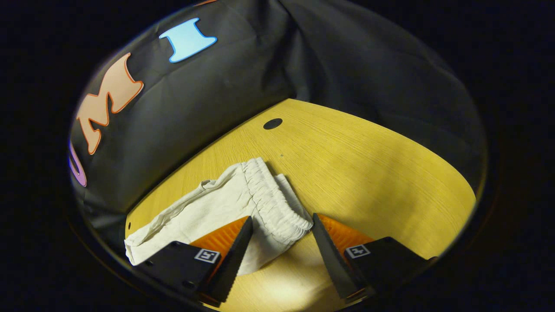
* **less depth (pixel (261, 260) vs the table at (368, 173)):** Pixel (261, 260).
